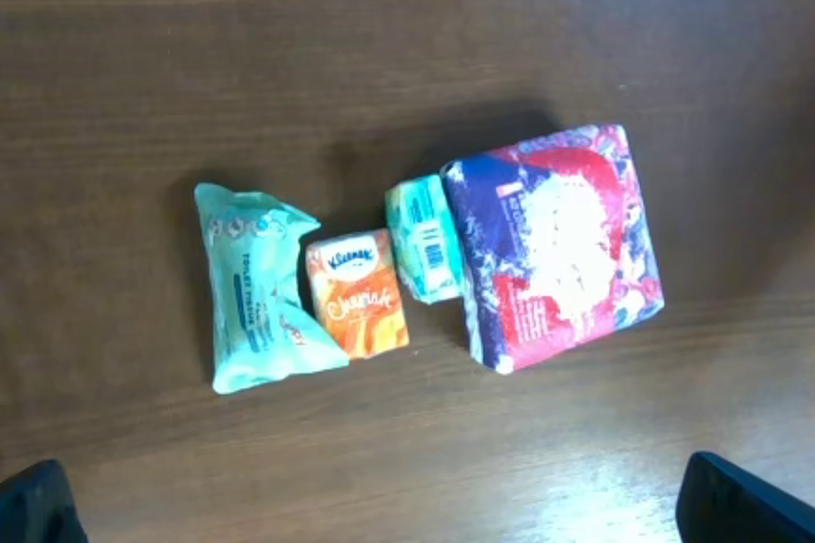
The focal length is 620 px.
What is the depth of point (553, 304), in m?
0.37
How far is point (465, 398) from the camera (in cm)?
42.6
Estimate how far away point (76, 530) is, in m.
0.10
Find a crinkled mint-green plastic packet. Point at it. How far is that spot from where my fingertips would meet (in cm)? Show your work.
Where the fingertips would meet: pixel (375, 490), depth ≈ 9.5 cm
Crinkled mint-green plastic packet: pixel (272, 342), depth ≈ 35.5 cm
Ahead = object depth − fingertip depth = 35.5 − 9.5 = 26.0 cm
Right of the fingertips ≈ -6.2 cm
Down from the fingertips ≈ 0.5 cm
Distance = √(ahead² + right² + down²) = √(26.0² + (-6.2)² + 0.5²) = 26.7 cm
